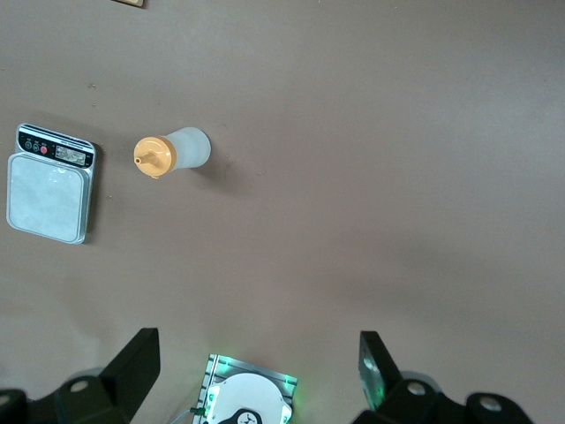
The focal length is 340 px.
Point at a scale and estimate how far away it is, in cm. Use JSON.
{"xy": [51, 163], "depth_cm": 61.0}
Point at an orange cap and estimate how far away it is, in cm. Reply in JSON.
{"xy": [154, 152], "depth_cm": 45.0}
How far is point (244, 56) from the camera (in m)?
0.563
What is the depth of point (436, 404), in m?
0.099
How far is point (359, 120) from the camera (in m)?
0.575
